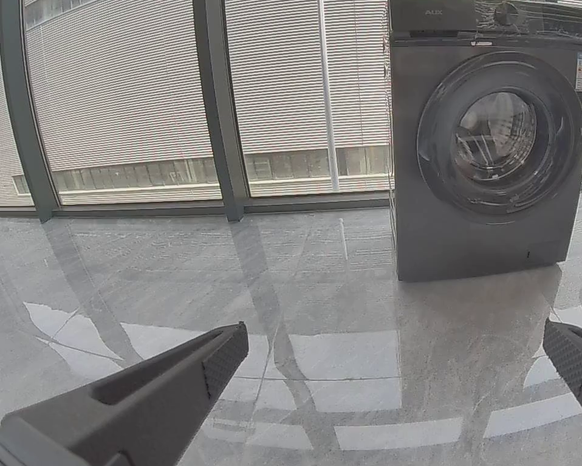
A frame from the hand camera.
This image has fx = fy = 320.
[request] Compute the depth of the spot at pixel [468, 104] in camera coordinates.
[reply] 64.3 centimetres
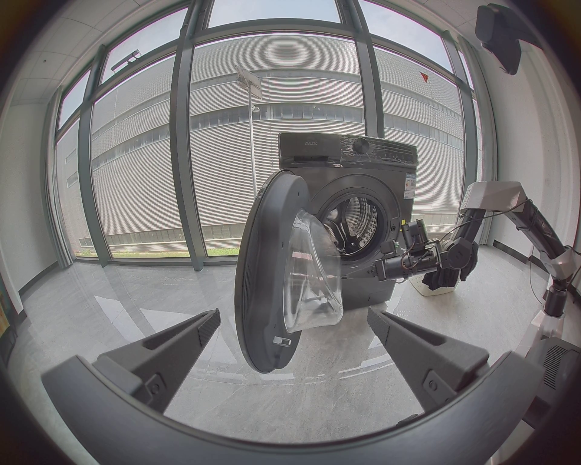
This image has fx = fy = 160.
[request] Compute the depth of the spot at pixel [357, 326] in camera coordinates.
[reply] 67.1 centimetres
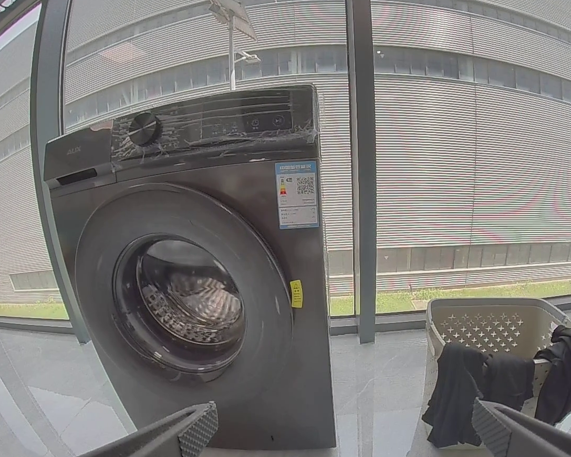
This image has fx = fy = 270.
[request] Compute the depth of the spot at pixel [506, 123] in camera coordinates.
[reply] 92.9 centimetres
